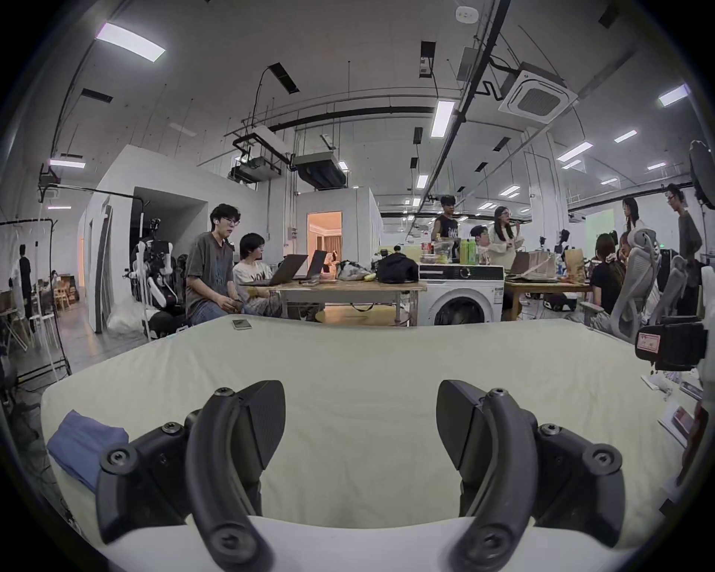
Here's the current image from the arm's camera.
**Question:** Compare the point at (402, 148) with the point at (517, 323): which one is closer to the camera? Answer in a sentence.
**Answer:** Between the point at (517, 323) and the point at (402, 148), the nearer to the camera turns out to be the point at (517, 323).

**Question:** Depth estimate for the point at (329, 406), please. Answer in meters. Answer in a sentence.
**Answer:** The distance between the lens and the point at (329, 406) is 0.38 m.

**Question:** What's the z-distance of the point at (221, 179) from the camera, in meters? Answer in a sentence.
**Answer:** From where the picture was taken, the point at (221, 179) is about 4.05 m away.

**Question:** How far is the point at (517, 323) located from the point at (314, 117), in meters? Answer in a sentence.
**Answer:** Between the point at (517, 323) and the point at (314, 117), the distance is 4.43 m.

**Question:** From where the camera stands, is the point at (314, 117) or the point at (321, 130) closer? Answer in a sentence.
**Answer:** Of the two, the point at (314, 117) and the point at (321, 130), the one nearest the camera is the point at (314, 117).

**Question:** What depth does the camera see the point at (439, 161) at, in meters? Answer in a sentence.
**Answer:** The image puts the point at (439, 161) at a depth of 5.08 m.

